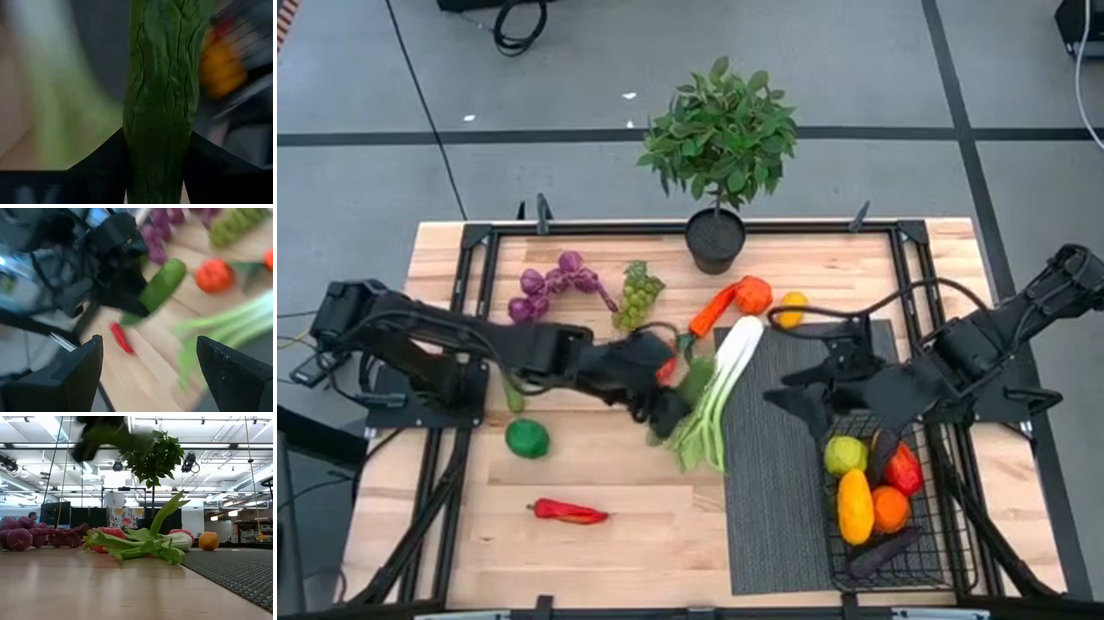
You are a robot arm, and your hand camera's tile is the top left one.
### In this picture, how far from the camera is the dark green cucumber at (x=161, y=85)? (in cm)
Estimated at 7.1 centimetres.

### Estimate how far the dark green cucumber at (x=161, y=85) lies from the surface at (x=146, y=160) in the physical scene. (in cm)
Best guess: 3.3 centimetres.

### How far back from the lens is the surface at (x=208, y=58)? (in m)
Roughly 0.418 metres from the viewpoint.

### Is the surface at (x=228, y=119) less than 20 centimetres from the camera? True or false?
false

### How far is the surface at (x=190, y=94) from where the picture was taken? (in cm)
I'd estimate 7.3 centimetres.

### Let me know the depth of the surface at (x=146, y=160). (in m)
The camera is 0.079 metres from the surface at (x=146, y=160).

